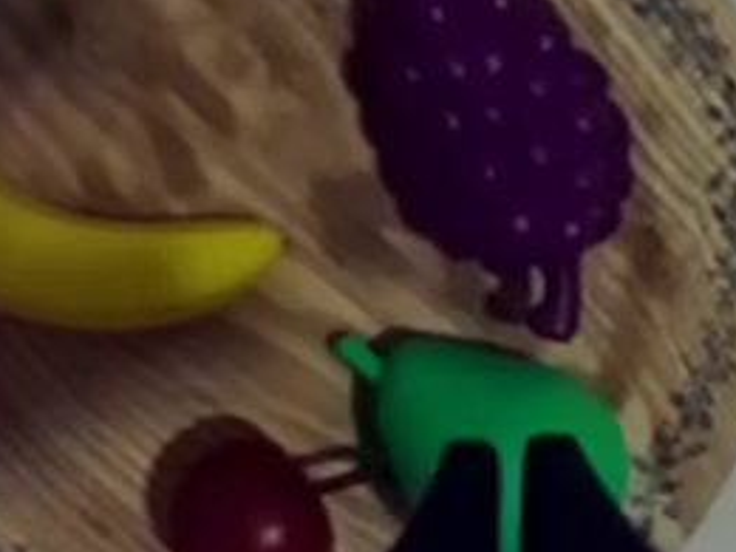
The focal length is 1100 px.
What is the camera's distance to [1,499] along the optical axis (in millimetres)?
328

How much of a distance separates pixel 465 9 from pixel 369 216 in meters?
0.077

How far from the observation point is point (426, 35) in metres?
0.305

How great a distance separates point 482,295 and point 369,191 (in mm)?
51

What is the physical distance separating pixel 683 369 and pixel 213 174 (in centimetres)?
17.2

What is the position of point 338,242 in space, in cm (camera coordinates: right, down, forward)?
(-0.9, -1.1, 34.9)

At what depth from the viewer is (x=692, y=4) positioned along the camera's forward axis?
1.162ft

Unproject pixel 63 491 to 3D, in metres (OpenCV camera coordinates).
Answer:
(-0.097, 0.068, 0.335)

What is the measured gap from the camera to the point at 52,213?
0.298m

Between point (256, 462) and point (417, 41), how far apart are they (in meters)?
0.130

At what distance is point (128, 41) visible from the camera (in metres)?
0.331

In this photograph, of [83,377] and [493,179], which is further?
[83,377]

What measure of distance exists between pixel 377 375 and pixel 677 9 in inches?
6.24

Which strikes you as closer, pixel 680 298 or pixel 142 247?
pixel 142 247

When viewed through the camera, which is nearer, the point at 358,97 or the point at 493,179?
the point at 493,179

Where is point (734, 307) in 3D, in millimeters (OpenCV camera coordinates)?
(127, 11, 368)

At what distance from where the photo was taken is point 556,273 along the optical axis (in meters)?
0.331

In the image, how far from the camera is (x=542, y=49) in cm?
31.0

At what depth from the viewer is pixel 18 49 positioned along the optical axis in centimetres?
32.1

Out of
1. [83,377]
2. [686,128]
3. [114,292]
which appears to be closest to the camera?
[114,292]

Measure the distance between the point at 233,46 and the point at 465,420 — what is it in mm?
135

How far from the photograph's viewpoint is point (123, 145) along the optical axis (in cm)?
33.4

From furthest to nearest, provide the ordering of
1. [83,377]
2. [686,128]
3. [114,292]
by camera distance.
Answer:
1. [686,128]
2. [83,377]
3. [114,292]
